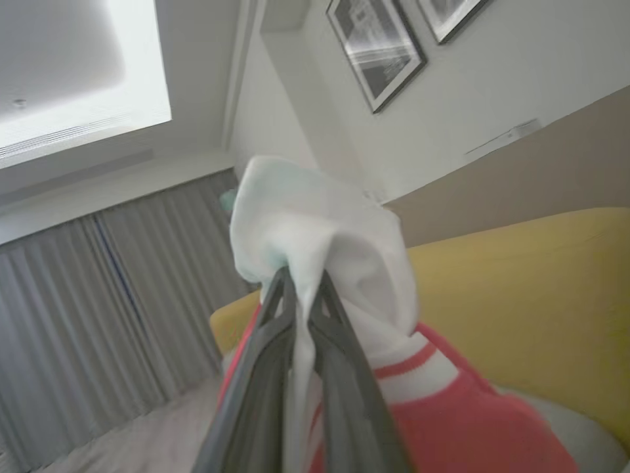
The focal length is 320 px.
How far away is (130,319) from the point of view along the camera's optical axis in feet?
10.14

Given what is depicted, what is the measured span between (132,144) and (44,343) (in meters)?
2.06

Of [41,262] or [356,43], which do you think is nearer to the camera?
[356,43]

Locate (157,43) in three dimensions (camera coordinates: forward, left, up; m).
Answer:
(2.009, 1.002, 1.232)

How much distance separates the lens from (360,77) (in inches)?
67.46

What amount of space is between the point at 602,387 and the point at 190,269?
336.0 cm

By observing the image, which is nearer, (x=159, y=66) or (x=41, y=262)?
(x=159, y=66)

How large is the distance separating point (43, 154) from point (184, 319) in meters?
1.91

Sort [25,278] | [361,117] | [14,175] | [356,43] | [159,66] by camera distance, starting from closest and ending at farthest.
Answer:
[356,43], [361,117], [159,66], [14,175], [25,278]

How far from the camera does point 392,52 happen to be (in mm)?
1482

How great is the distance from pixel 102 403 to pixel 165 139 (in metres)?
2.61

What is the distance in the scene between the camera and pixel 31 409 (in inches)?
103.96

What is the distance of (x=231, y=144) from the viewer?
3367mm

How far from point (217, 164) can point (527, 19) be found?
3.13 metres

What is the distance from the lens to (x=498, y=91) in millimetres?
1186

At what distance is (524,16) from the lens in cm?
103.5

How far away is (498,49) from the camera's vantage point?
113.7 centimetres

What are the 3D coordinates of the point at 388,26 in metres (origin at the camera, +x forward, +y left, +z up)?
(1.441, -0.323, 0.920)

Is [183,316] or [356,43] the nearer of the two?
[356,43]

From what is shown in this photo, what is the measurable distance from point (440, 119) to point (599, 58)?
585 millimetres

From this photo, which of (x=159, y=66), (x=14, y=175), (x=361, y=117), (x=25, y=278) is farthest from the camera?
(x=25, y=278)

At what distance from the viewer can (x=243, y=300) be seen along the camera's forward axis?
2691mm

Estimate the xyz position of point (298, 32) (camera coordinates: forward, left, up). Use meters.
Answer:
(2.064, 0.106, 1.293)
